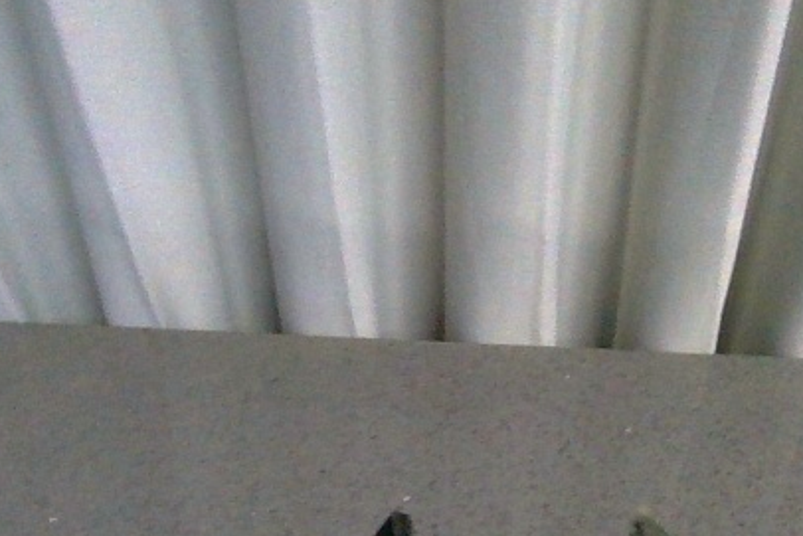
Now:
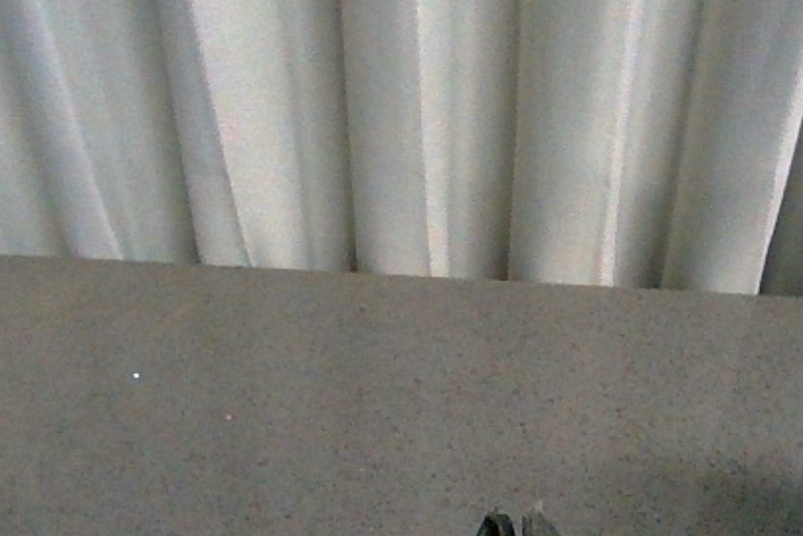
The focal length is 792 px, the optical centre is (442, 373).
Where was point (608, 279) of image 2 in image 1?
[549, 342]
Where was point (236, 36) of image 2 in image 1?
[122, 79]
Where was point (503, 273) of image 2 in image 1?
[437, 337]
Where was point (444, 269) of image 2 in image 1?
[371, 332]
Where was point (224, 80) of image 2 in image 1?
[111, 127]
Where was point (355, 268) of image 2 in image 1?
[276, 331]
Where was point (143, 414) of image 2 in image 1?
[6, 512]
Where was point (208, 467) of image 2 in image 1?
out of view
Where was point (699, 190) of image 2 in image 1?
[647, 242]
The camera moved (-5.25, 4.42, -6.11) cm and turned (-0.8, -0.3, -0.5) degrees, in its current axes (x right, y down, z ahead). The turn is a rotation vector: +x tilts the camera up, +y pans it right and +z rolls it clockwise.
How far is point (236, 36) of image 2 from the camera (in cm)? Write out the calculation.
Match in image 1: (122, 79)
Lens distortion: small
With the camera's turn undone = (122, 79) rotated by (0.8, 0.3, 0.5) degrees = (128, 64)
Shift in x = 128 - 236 = -108 px
Pixels from centre = 128 - 442 = -314 px
Depth = (focal length * move right - pixels from centre * move ahead) / shift = (792 * (-5.25) - (-314) * (-6.11)) / (-108) = (-4158 - 1918.54) / (-108) = -6076.54 / (-108) = 56.3 cm
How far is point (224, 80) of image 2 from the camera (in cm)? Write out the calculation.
Match in image 1: (111, 127)
Lens distortion: small
With the camera's turn undone = (111, 127) rotated by (0.8, 0.3, 0.5) degrees = (117, 112)
Shift in x = 117 - 224 = -107 px
Pixels from centre = 117 - 442 = -325 px
Depth = (focal length * move right - pixels from centre * move ahead) / shift = (792 * (-5.25) - (-325) * (-6.11)) / (-107) = (-4158 - 1985.75) / (-107) = -6143.75 / (-107) = 57.4 cm
